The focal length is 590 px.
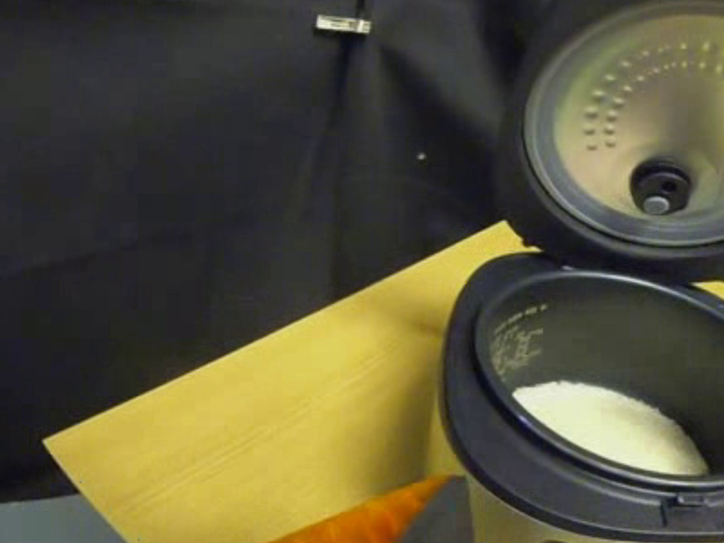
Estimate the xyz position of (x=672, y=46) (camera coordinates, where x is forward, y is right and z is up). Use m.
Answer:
(0.257, 0.160, 0.141)

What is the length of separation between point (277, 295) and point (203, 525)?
0.76m

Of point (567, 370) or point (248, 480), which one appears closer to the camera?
point (248, 480)

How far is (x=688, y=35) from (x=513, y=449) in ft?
0.84

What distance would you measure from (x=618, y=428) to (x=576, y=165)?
215 mm

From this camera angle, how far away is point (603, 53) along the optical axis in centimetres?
27.5

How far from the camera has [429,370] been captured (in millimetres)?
502

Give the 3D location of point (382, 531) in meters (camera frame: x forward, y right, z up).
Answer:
(0.120, -0.001, -0.066)

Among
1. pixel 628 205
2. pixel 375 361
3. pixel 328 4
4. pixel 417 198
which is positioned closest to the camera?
pixel 628 205

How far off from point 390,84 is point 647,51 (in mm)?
724

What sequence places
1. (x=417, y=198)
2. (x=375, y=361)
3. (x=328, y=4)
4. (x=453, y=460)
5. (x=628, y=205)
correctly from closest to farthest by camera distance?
(x=453, y=460) < (x=628, y=205) < (x=375, y=361) < (x=328, y=4) < (x=417, y=198)

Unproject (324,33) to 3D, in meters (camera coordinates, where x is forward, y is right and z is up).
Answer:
(0.883, -0.089, 0.427)

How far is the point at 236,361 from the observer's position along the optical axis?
48.1 cm

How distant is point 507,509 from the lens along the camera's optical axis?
221mm

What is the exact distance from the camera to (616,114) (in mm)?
311

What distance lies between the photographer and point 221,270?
0.95 m

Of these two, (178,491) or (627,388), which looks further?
(627,388)

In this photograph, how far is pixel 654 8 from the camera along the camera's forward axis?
236 millimetres

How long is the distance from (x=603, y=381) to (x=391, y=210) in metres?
0.66

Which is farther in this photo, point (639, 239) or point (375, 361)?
point (375, 361)

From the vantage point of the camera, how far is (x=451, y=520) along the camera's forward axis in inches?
5.19

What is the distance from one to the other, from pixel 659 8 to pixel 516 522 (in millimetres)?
289

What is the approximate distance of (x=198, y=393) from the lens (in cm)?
44.0
